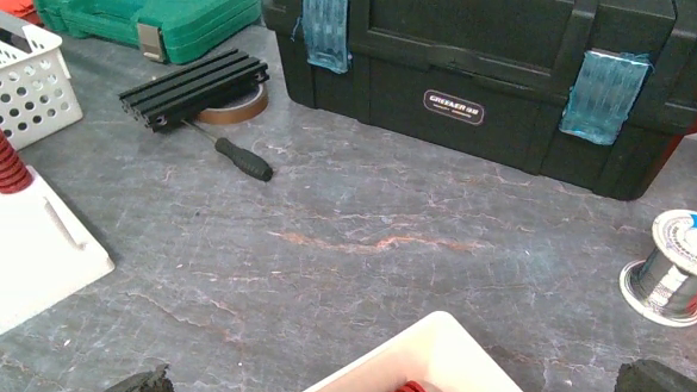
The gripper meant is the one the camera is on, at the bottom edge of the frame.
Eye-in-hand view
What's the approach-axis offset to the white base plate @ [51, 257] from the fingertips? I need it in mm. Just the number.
225
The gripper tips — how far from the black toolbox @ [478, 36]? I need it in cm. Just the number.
35.3
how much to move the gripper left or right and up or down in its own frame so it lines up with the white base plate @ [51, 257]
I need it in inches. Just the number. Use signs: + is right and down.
[-9.9, 4.0]
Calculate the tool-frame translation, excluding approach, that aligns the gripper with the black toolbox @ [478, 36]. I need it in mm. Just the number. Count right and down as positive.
[75, -45]
